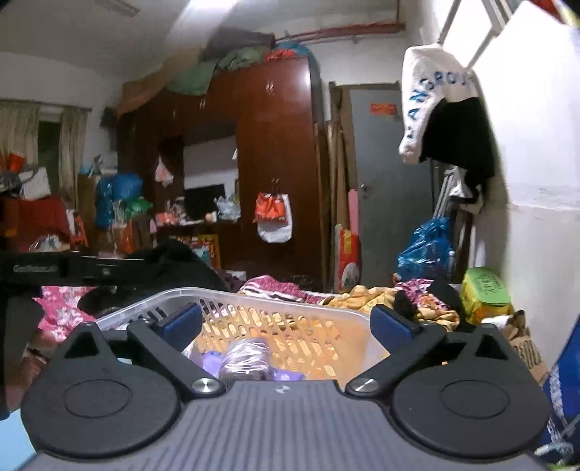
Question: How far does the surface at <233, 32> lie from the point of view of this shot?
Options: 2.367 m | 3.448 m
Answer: 2.367 m

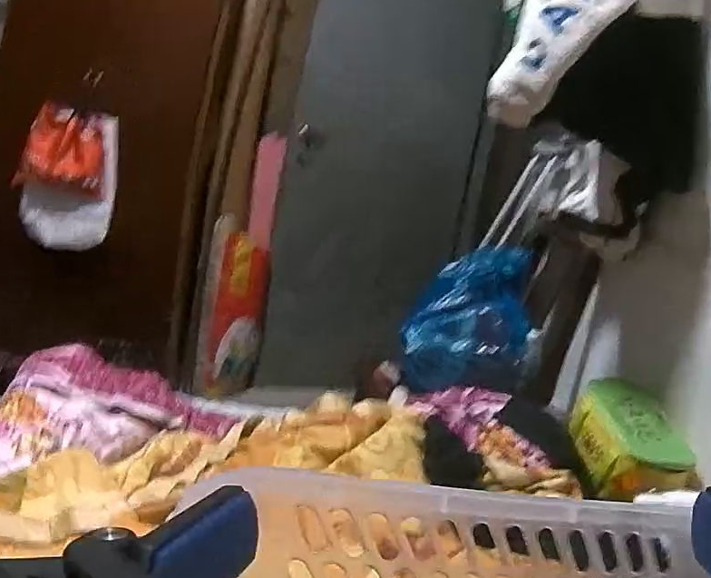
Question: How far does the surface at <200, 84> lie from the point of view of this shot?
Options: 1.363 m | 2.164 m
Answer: 2.164 m

